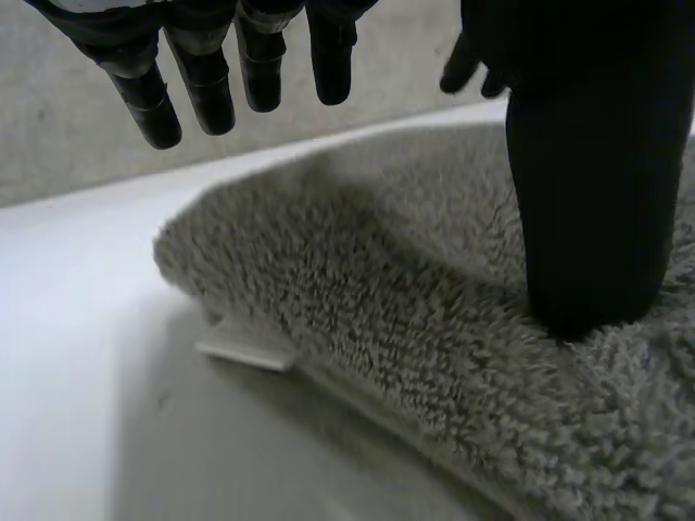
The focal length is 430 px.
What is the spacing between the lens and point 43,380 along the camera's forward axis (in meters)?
0.279

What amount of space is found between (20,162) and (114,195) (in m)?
0.124

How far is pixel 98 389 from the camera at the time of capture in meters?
0.272

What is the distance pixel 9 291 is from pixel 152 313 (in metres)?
0.136

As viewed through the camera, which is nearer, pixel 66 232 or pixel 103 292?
pixel 103 292

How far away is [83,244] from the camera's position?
422mm

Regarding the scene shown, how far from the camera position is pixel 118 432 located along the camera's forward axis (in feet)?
0.808

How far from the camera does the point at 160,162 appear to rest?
0.603m

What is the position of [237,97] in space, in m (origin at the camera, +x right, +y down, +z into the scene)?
(-0.163, -0.245, 0.621)

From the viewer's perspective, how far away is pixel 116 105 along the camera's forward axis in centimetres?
55.6

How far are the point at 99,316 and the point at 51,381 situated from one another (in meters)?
0.062

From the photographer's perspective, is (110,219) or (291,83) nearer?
(110,219)

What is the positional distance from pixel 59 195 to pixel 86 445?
43.3cm

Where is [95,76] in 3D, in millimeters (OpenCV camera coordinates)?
(-321, -238, 535)

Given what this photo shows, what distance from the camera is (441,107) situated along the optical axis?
31.28 inches

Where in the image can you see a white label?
(244, 353)

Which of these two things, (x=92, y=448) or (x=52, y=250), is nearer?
(x=92, y=448)

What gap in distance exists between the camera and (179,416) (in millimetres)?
253
